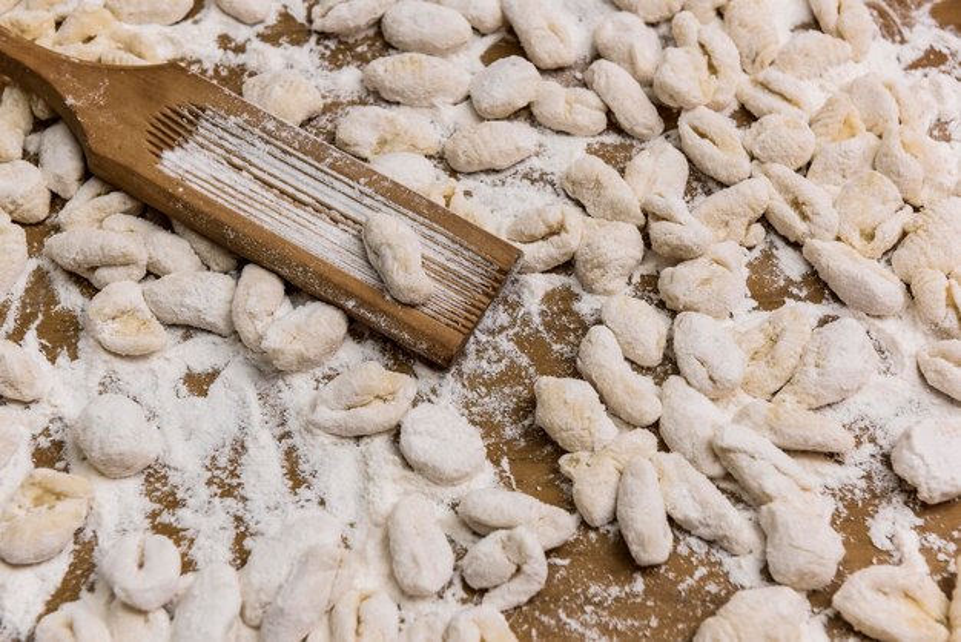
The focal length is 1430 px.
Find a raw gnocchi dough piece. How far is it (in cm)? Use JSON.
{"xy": [516, 515], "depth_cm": 42.0}
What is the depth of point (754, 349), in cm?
45.2
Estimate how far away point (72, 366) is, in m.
0.45
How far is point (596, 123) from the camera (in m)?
0.49
